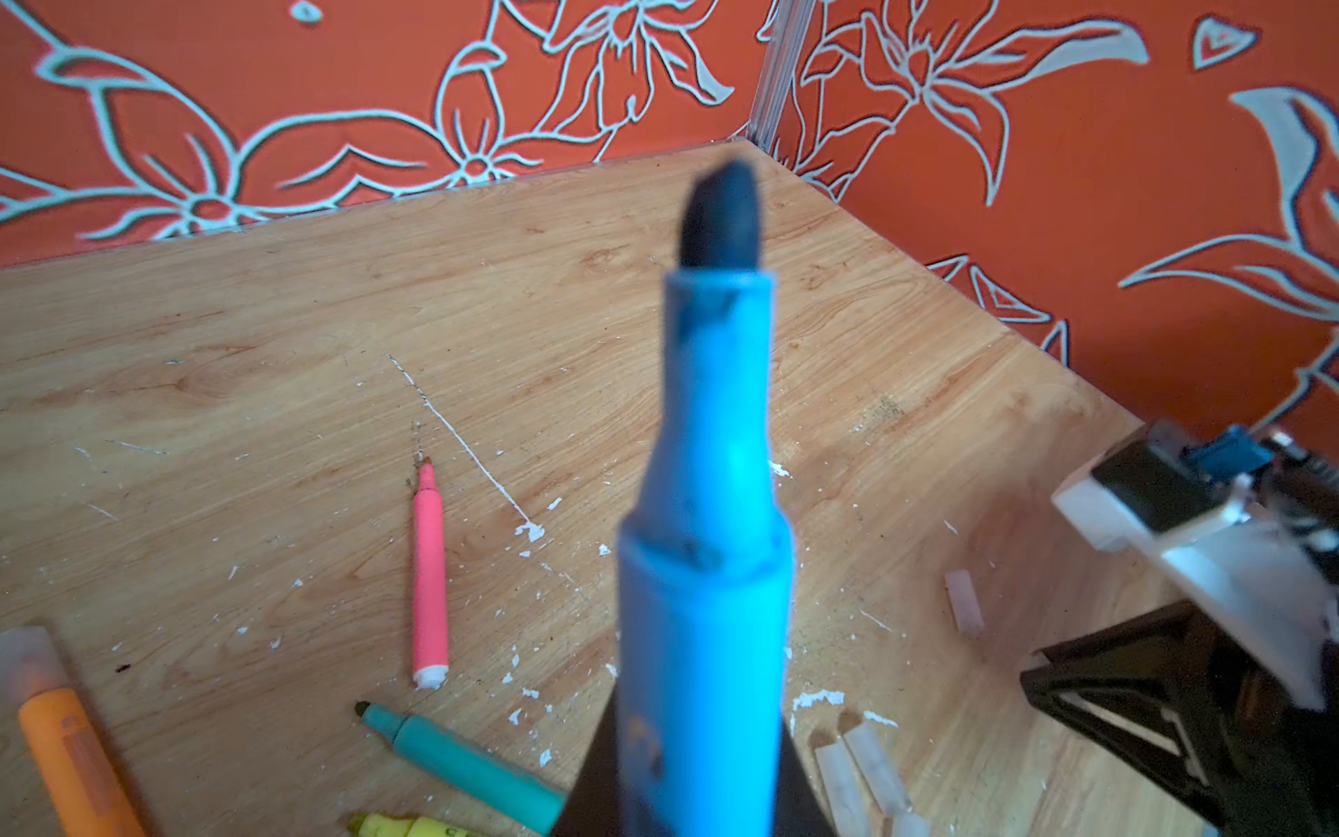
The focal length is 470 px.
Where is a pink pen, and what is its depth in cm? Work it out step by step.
Location: (429, 542)
Edges: (431, 463), (431, 688)
Size in pixels = 688 - 463 = 225 px
Actual size ≈ 11.8 cm
Depth = focal length × actual size / size in pixels = 470 × 11.8 / 225 = 24.6 cm
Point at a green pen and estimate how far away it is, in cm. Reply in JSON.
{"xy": [425, 745], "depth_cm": 20.8}
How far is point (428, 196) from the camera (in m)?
0.48
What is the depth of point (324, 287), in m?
0.38
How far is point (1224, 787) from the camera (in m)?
0.18
